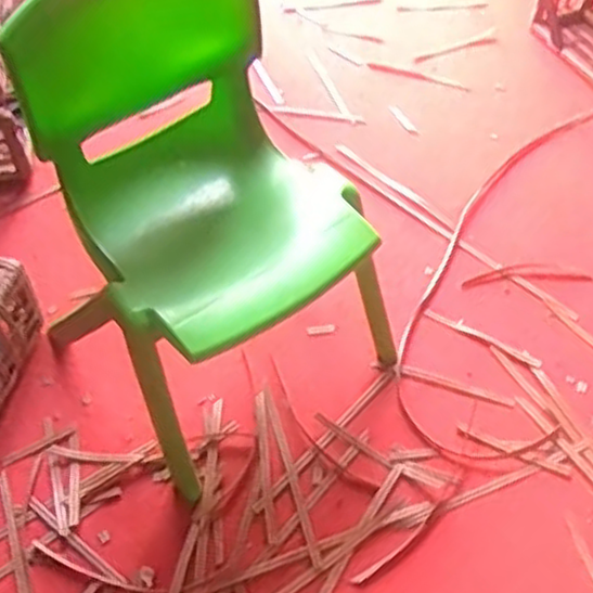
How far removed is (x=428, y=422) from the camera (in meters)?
1.037

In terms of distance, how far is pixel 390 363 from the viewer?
1.083 metres

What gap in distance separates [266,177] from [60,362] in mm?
357

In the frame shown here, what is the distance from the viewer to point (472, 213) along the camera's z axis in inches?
49.23

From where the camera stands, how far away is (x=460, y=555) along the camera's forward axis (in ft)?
3.095

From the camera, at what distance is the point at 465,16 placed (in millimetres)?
1545

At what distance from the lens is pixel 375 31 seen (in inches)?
58.94

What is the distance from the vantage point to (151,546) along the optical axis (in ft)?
3.074

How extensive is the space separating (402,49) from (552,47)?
0.272 metres

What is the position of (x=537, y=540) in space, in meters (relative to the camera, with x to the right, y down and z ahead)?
(0.279, 0.283, 0.954)

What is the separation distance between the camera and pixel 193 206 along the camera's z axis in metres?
0.917

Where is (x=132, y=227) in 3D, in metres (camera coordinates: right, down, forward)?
(-0.175, -0.074, 0.873)

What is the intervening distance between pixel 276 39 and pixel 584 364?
73.8 centimetres

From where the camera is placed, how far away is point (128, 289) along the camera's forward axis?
2.771 ft

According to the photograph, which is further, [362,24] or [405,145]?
[362,24]

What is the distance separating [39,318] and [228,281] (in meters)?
0.296

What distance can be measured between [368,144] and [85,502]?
0.726m

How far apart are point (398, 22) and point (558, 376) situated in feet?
2.500

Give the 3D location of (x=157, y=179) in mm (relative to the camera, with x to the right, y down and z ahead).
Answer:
(-155, -131, 918)

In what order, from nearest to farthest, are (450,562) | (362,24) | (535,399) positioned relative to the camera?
(450,562) → (535,399) → (362,24)

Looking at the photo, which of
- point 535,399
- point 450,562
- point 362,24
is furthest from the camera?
point 362,24

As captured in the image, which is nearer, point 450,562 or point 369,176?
point 450,562

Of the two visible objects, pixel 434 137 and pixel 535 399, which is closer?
pixel 535 399
